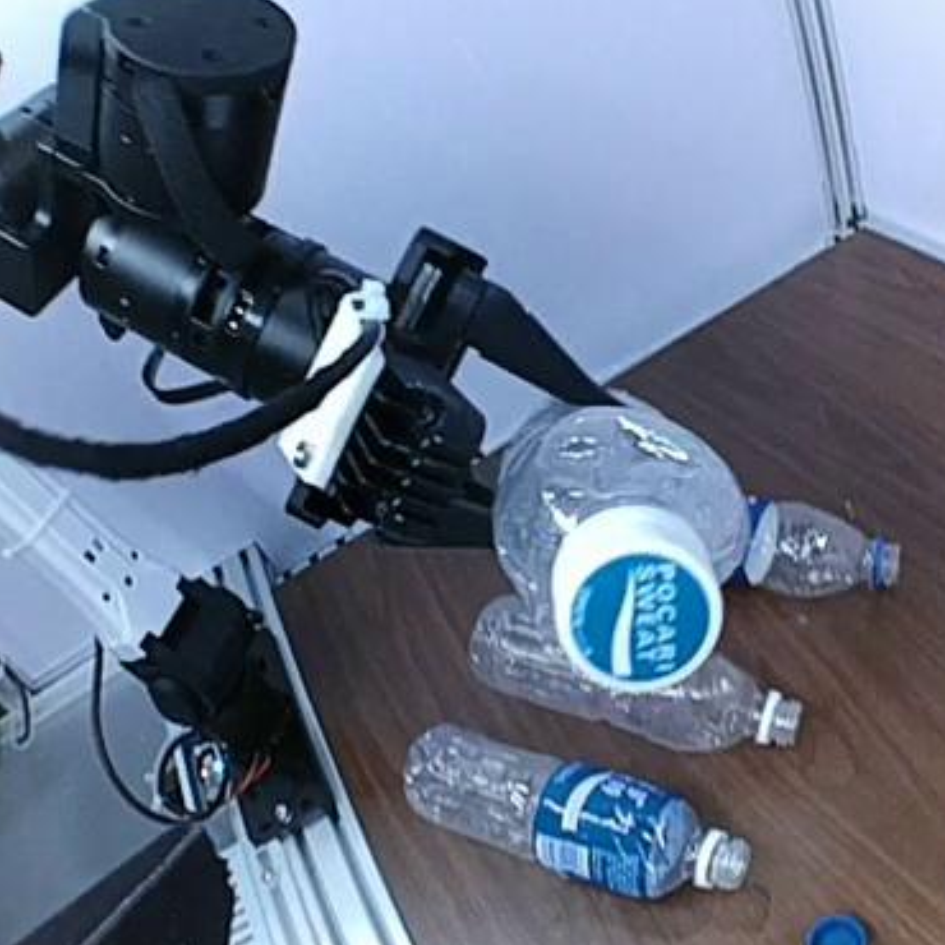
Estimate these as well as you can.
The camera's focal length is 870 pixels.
[INFO] lateral correction for the blue cap at pixel (839,943) (centimeters; positive means right): 13.2
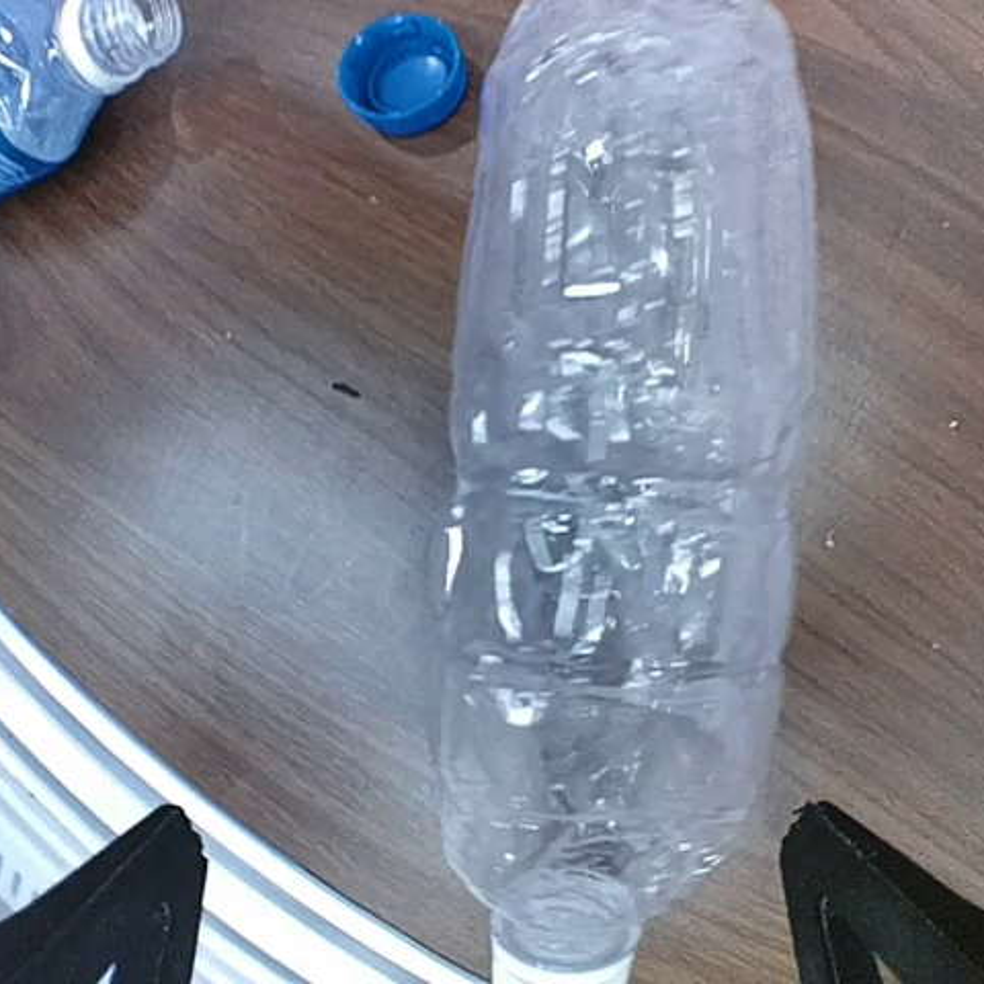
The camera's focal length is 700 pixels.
[INFO] lateral correction for the blue cap (centimeters; positive means right): -2.3
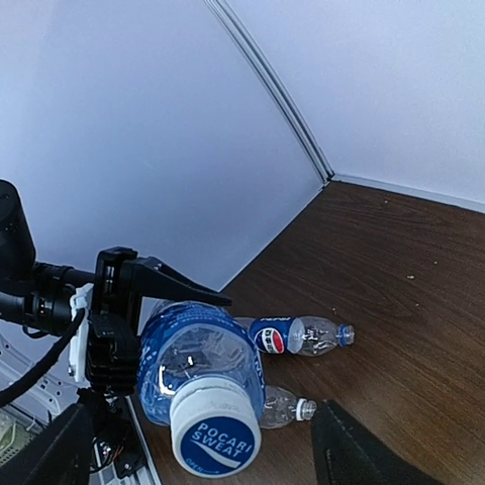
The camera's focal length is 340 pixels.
[INFO] lateral correction for the white cap at pixel (215,428) (centimeters; count right as positive): 0.4
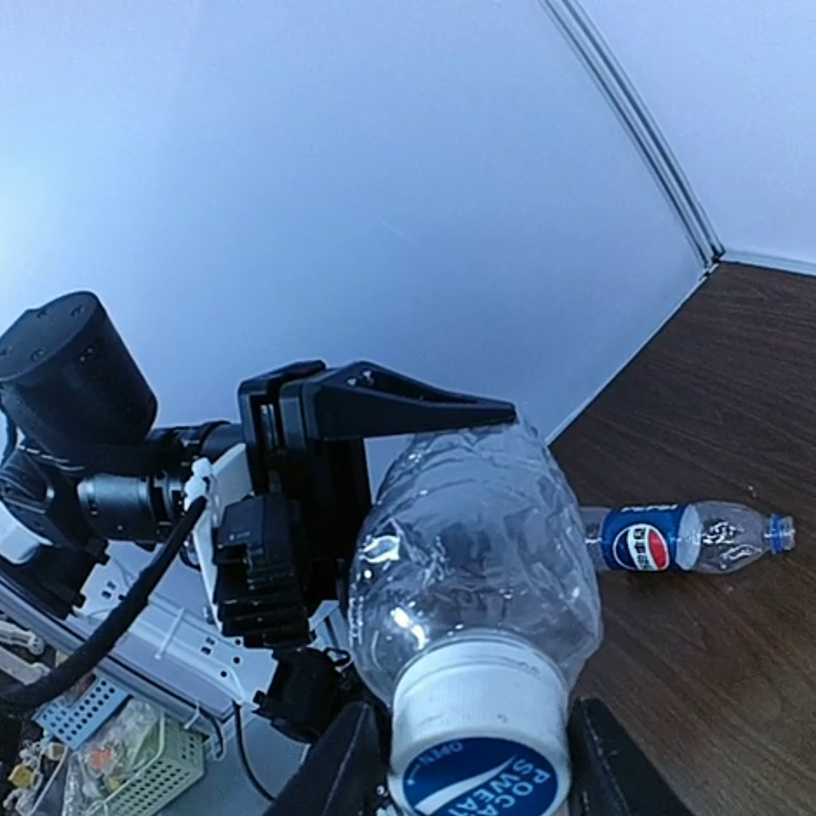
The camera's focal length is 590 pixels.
[INFO] lateral correction for the bottle at pixel (710,538) (centimeters; use signs: + is right): 20.2
